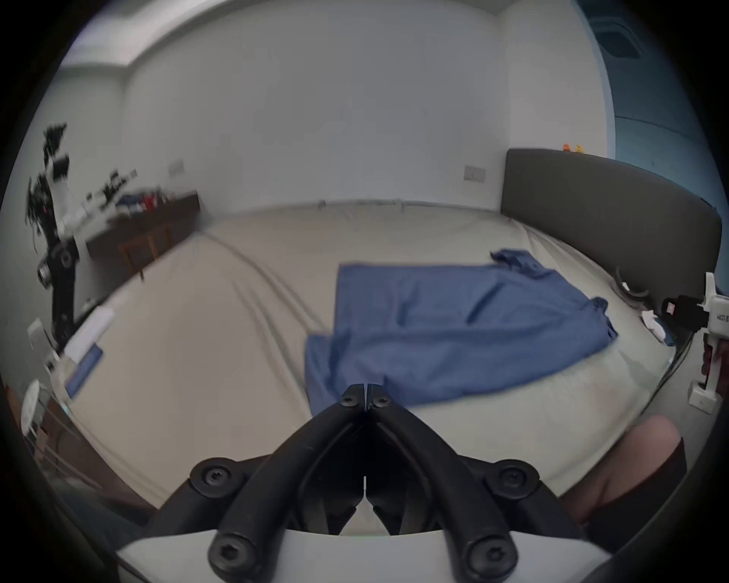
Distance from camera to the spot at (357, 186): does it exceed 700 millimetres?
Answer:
yes
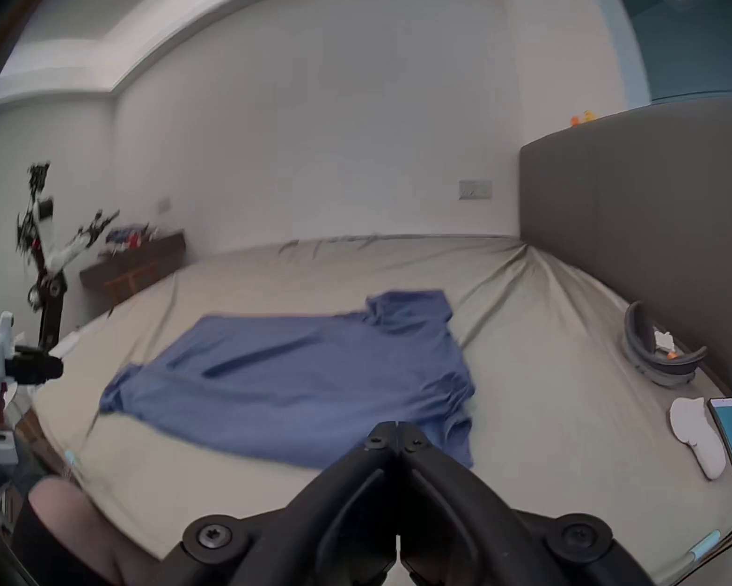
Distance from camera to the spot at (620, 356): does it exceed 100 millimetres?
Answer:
yes
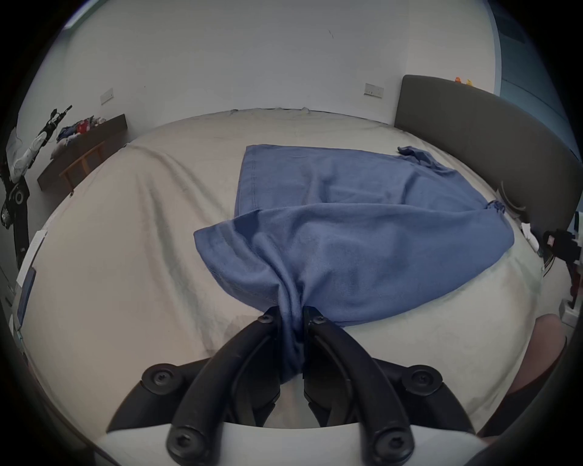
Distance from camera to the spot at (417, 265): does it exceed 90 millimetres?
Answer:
yes
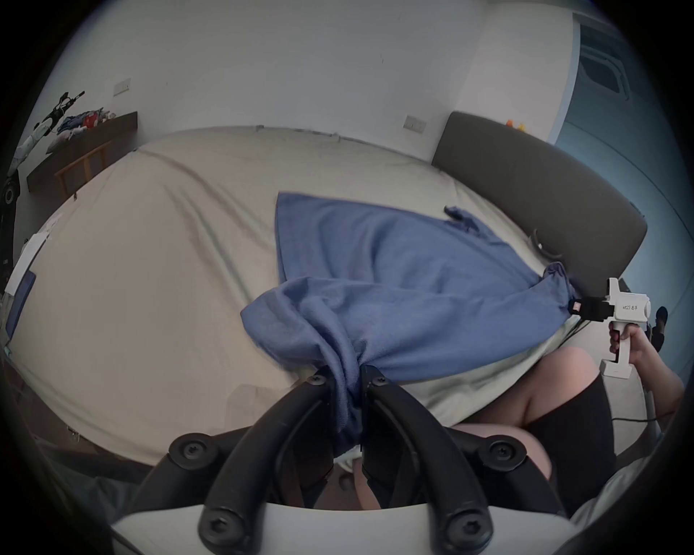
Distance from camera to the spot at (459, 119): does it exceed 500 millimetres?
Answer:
yes
